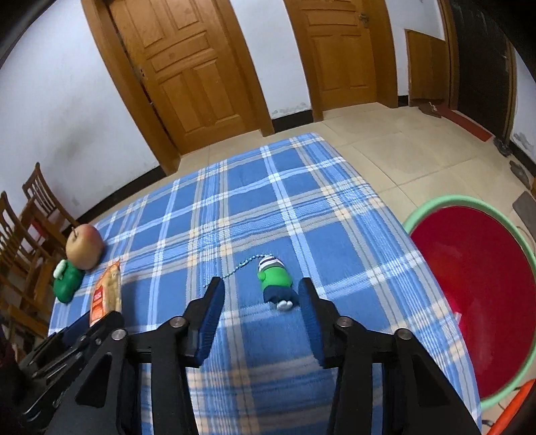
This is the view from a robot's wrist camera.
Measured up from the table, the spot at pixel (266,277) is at 2 centimetres.
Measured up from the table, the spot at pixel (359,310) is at 0 centimetres.
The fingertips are 3 centimetres off the table.
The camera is 14 centimetres above the table.
